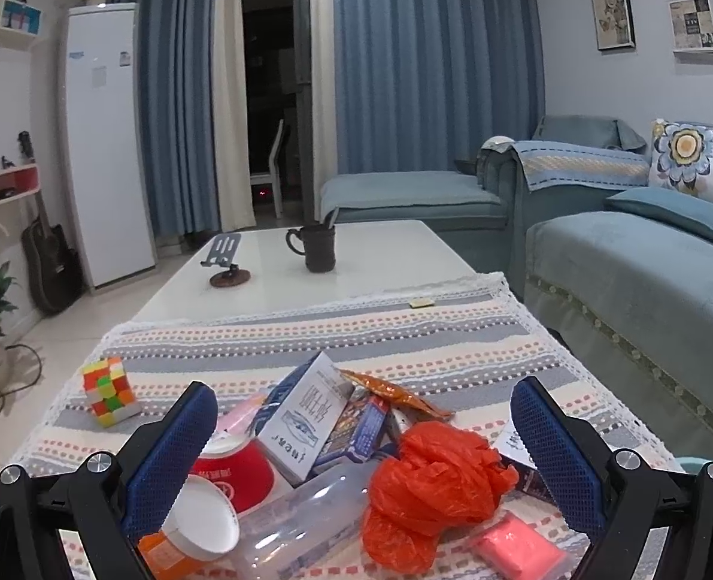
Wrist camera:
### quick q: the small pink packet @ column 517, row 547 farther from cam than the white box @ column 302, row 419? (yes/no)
no

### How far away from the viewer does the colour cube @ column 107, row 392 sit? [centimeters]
33.6 cm

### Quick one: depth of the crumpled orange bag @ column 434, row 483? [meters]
0.203 m

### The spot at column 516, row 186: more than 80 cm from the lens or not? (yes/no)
yes

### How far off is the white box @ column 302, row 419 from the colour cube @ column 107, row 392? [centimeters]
23.5 cm

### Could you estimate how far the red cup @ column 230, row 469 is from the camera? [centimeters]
22.6 cm

